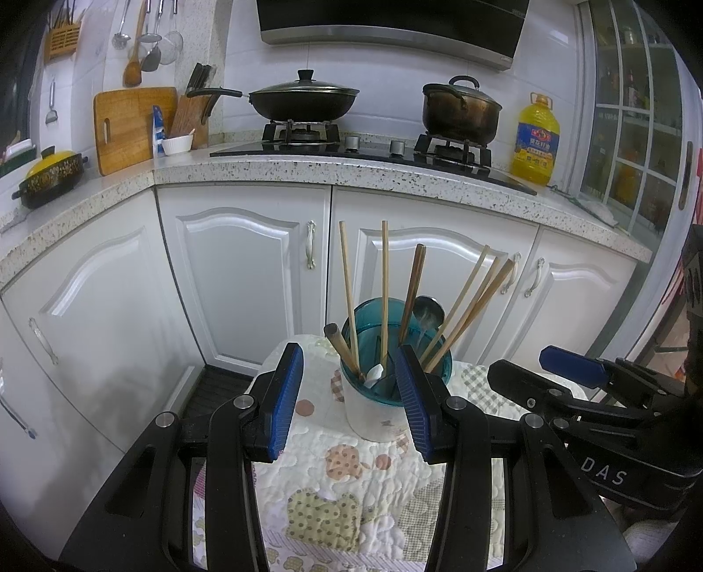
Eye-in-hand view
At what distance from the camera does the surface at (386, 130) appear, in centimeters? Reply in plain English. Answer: From where the picture was taken, the surface at (386, 130) is about 88.4 cm away.
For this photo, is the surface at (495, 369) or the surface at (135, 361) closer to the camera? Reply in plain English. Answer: Comparing the surface at (495, 369) with the surface at (135, 361), the nearer to the camera is the surface at (495, 369).
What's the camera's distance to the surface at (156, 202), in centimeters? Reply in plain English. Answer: From the look of it, the surface at (156, 202) is 52.9 cm from the camera.
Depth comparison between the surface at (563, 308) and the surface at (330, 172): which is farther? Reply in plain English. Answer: For the surface at (563, 308) versus the surface at (330, 172), the deeper object is the surface at (563, 308).
